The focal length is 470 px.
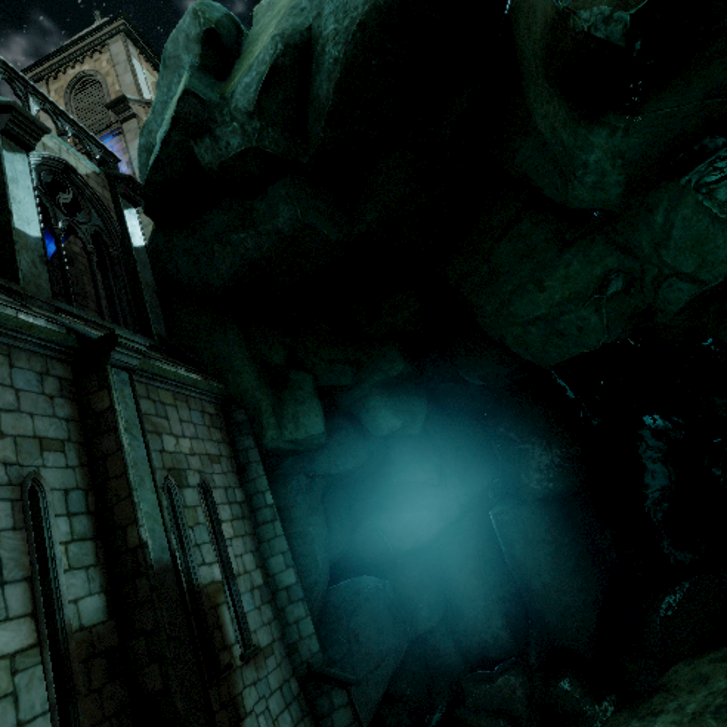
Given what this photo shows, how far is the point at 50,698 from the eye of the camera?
5035 mm

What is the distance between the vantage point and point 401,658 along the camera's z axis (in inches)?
593

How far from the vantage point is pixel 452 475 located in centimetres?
1639

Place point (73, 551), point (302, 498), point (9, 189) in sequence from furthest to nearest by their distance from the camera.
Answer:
point (302, 498), point (9, 189), point (73, 551)

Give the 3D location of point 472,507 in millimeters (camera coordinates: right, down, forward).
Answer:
(3977, 5228, 16973)

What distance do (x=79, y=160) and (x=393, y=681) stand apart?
58.6ft

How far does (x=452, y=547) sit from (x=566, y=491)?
4.58 metres

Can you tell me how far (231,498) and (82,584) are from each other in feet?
12.8

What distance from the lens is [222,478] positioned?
32.1 feet

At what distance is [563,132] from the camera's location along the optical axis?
6.89m

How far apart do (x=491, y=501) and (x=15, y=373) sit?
1562cm

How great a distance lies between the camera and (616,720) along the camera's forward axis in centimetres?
845

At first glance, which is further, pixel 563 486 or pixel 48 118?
pixel 48 118

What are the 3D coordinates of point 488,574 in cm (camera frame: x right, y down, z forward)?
(443, 740, 1647)

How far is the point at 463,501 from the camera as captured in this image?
16415 mm

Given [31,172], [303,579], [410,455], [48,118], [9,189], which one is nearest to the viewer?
[9,189]

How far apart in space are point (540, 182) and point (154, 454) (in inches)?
329

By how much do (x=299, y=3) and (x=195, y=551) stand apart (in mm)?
9605

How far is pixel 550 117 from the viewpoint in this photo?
7.02m

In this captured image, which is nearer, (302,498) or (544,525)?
(302,498)

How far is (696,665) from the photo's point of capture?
8117 millimetres

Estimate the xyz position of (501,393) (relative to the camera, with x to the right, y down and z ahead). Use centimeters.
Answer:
(487, 108, 1625)

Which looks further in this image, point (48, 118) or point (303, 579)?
point (48, 118)
